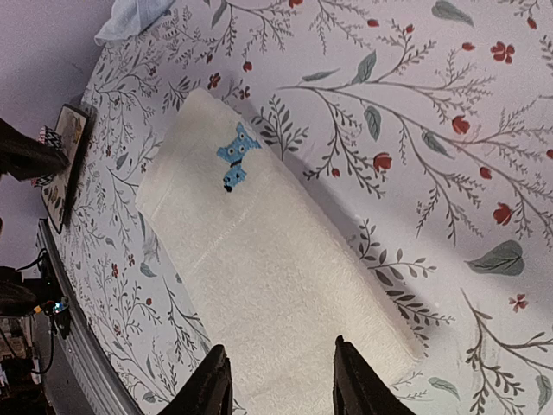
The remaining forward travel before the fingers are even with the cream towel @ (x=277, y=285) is 8.2 cm.
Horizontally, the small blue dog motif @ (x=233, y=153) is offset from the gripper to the left.
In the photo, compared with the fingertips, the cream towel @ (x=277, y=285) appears higher.
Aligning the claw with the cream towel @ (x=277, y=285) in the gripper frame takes 0.1 cm left and 3.7 cm down.
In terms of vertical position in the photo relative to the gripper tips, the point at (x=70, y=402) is further down.
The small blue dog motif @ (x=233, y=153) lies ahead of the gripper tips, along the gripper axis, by 14.8 cm.
